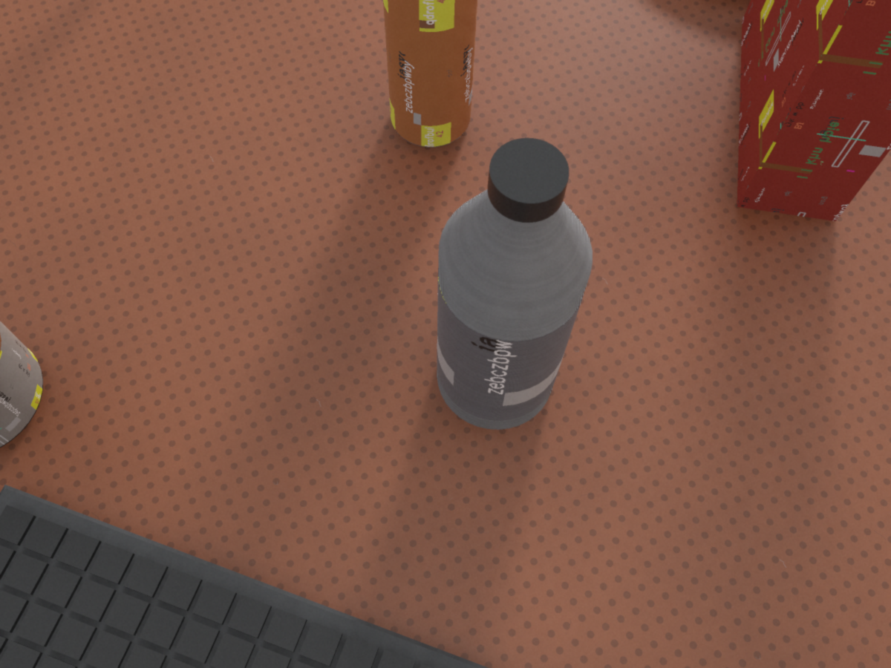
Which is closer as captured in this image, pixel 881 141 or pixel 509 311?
pixel 509 311

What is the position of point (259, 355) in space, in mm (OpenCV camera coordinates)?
(-108, 13, 505)

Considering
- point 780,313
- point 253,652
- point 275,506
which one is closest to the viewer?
point 253,652

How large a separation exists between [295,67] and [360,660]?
392mm

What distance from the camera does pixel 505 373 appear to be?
415 mm

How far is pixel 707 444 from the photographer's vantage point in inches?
19.09

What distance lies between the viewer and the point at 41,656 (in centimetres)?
41.9

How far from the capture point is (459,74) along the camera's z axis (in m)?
0.514

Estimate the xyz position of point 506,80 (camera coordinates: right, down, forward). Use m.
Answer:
(0.042, -0.174, 0.597)

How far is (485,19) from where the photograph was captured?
2.036 ft

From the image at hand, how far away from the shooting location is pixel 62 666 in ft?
1.360

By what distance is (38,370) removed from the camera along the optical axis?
1.601 feet

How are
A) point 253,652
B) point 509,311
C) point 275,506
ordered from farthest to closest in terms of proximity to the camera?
point 275,506 → point 253,652 → point 509,311

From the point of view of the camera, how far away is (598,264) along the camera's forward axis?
534 mm

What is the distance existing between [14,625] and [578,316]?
34.1 centimetres

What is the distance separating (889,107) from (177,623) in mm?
449

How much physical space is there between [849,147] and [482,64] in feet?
0.807

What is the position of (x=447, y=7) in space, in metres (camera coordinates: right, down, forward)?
(0.001, -0.174, 0.461)

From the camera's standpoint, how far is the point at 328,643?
421mm

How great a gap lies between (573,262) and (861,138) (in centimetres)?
22.7

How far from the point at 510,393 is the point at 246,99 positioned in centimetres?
29.2

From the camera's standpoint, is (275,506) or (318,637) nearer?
(318,637)

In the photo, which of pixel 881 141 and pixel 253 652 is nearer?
pixel 253 652
